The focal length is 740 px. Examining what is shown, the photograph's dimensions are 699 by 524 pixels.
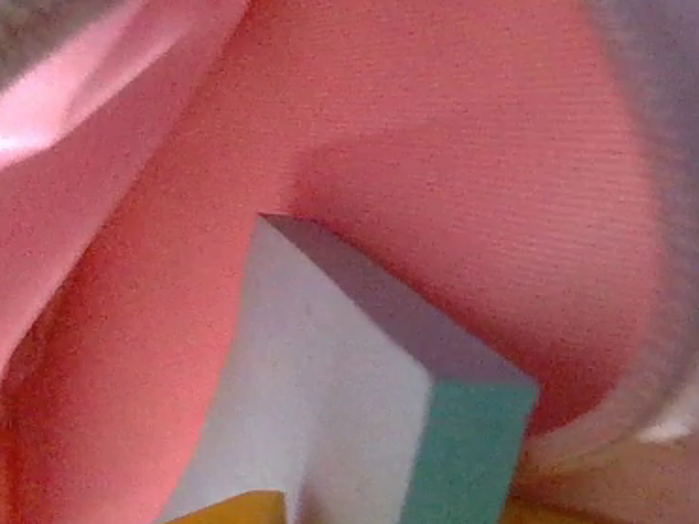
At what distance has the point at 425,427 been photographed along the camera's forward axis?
0.067 m

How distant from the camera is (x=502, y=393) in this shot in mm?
67

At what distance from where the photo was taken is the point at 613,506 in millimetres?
80

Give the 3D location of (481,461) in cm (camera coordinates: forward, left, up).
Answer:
(6.9, -1.2, -1.9)

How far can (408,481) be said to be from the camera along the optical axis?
0.068 metres

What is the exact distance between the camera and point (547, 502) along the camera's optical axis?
0.277ft

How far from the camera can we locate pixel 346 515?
0.079 meters

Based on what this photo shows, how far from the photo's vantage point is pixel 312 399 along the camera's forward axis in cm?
9.1

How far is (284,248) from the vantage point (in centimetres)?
10.8

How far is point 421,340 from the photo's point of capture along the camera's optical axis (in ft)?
0.247
